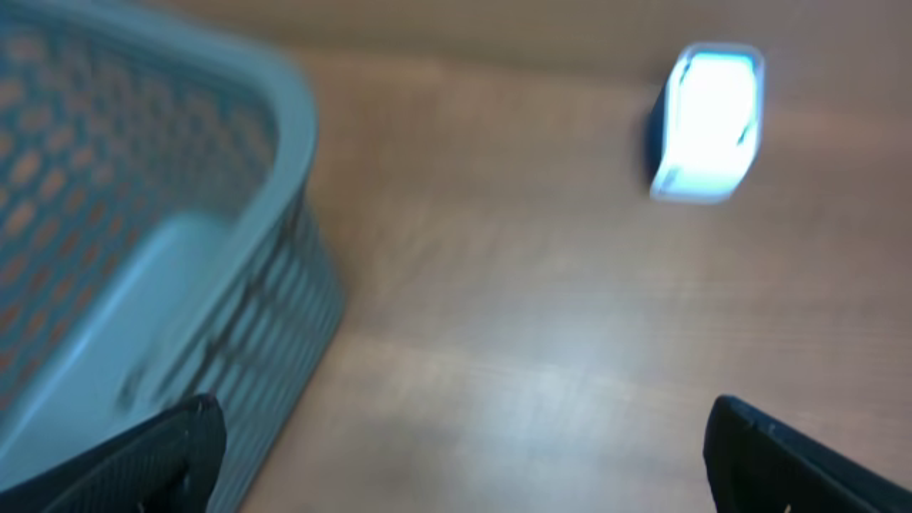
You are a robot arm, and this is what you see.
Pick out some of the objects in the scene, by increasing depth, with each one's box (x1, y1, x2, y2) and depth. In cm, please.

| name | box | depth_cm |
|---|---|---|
| blue and white box | [648, 43, 764, 204] | 47.5 |
| blue plastic basket | [0, 0, 343, 510] | 48.4 |

